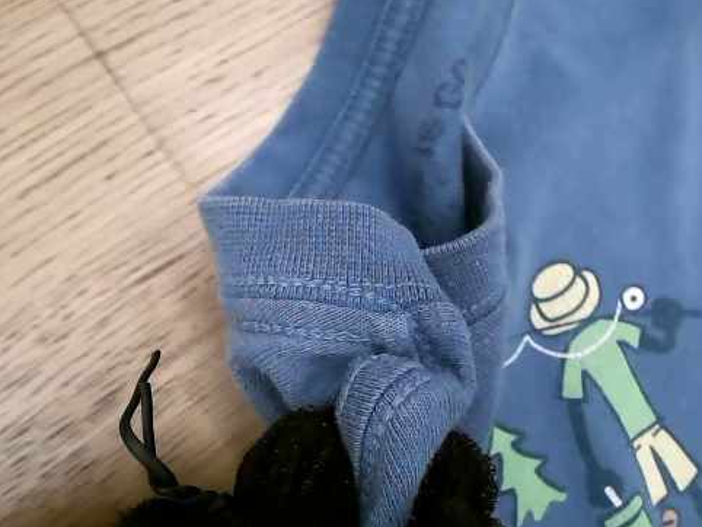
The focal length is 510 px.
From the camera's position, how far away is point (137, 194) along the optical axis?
0.381ft

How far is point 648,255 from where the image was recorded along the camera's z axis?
14.0 cm

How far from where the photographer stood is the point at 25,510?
106 millimetres

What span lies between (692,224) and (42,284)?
0.167m

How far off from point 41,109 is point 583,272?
136 mm

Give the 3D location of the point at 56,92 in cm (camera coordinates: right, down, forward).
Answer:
(-6.4, -3.7, 11.4)

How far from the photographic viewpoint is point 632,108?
0.464 ft

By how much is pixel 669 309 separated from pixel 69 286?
153 mm

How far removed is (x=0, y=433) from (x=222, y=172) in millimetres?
71

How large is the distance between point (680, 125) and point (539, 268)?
0.204 feet

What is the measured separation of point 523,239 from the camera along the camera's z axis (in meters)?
0.131

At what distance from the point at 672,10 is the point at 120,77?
15.1cm

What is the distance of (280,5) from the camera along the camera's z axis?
0.417 ft

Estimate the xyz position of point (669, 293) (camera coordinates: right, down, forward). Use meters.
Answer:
(0.089, 0.008, 0.140)

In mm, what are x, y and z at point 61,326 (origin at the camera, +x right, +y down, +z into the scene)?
(-62, 14, 111)

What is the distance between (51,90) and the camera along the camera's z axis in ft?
0.374

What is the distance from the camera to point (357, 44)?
12.4 cm

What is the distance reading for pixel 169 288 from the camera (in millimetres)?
116
